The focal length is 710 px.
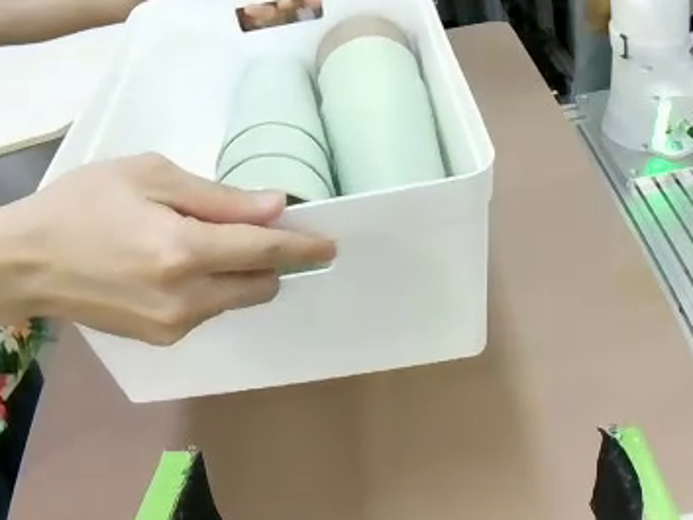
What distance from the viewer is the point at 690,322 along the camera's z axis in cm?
73.6

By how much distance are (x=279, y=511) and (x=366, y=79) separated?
0.332m

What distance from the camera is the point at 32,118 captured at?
1210 mm

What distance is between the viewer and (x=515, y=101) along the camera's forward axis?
0.884 meters

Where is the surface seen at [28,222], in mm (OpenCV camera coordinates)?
(-137, -16, 285)

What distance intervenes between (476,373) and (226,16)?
38.4cm

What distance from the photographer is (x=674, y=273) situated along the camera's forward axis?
796mm

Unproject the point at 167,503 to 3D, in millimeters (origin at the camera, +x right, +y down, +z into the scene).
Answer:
(-30, 41, 112)

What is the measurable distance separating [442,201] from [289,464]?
29.8 cm

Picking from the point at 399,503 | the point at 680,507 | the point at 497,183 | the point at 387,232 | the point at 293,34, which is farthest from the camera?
the point at 497,183

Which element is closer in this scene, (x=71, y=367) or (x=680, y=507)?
(x=680, y=507)

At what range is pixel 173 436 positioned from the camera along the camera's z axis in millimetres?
596

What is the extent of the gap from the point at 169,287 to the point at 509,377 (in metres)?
0.360

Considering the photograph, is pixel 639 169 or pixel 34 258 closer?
pixel 34 258

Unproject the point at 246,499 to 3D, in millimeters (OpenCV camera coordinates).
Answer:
(-78, 189, 535)

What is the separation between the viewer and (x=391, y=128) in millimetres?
471

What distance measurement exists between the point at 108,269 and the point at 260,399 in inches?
13.52

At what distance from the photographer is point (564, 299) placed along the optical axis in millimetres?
623

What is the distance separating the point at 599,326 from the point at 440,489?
20.4 centimetres

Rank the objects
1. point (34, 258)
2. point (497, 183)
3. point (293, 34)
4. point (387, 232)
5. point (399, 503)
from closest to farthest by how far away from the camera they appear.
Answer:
1. point (34, 258)
2. point (387, 232)
3. point (399, 503)
4. point (293, 34)
5. point (497, 183)

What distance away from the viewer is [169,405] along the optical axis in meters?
0.626

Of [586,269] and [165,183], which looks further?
[586,269]

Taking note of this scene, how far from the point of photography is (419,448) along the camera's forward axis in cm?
54.0
